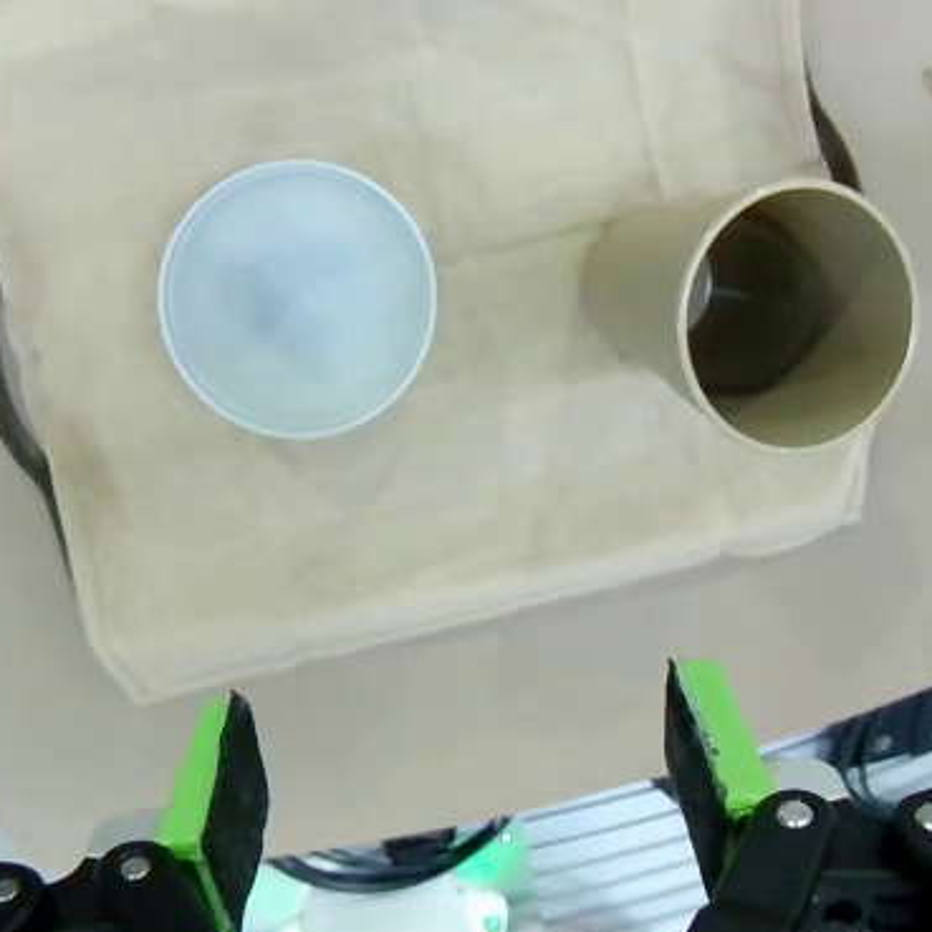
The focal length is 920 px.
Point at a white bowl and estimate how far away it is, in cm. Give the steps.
Pixel: (294, 296)
Endpoints: (157, 299), (435, 299)
Size in the image = 435 - 157 = 278 px
True size: about 12.6 cm
Depth = focal length * true size / size in the image = 920 * 12.6 / 278 = 41.7 cm
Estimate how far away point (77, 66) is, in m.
0.39
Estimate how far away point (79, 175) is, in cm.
39.8
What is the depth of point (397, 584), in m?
0.45
